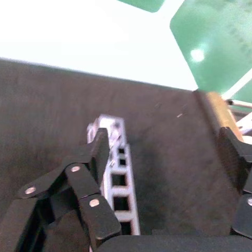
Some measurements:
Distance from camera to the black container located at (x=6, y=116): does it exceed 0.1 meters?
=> Yes.
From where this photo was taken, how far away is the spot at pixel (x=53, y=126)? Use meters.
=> 0.232 meters.
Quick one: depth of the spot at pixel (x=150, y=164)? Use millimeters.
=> 255 millimeters.
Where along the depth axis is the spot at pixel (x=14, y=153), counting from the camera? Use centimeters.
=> 20.4 centimeters.
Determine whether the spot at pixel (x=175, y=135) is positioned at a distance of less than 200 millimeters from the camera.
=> No.
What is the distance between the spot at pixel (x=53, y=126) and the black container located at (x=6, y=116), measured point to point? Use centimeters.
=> 4.1 centimeters.
